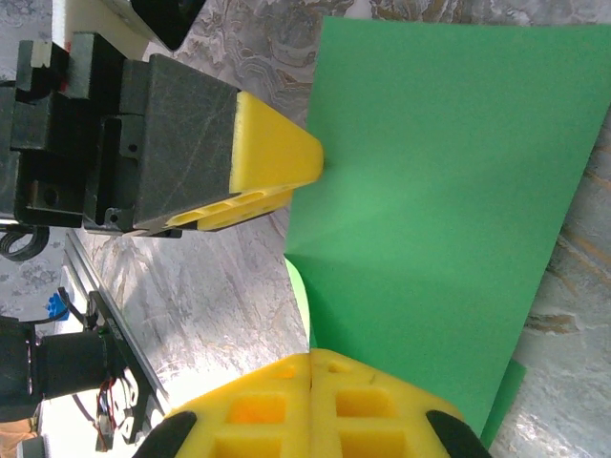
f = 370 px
Q1. Is the spot at 471,75 nearer to the point the photo was taken from than the spot at 254,51?
(A) No
(B) Yes
A1. (B) Yes

Q2. How much distance lies between the spot at 254,51 and the spot at 542,356, point to point?
(A) 104 millimeters
(B) 223 millimeters
A2. (B) 223 millimeters

Q3. Between the spot at 410,294 and the spot at 326,176, which is nearer the lens?
(A) the spot at 410,294
(B) the spot at 326,176
A3. (A) the spot at 410,294

Q4. Give an estimate of the distance between the spot at 546,241 and the spot at 410,294.
(A) 33 millimeters
(B) 69 millimeters
(C) 48 millimeters
(D) 100 millimeters
A4. (C) 48 millimeters

Q5. ok so the spot at 162,28 and the spot at 546,241, which one is further away from the camera in this shot
(A) the spot at 546,241
(B) the spot at 162,28
A5. (B) the spot at 162,28

Q6. What's the distance between the spot at 162,28 and the spot at 471,75?
(A) 86 millimeters
(B) 132 millimeters
A6. (B) 132 millimeters

Q7. Report the depth value at the spot at 542,356.
(A) 114 millimeters
(B) 160 millimeters
(C) 81 millimeters
A7. (A) 114 millimeters

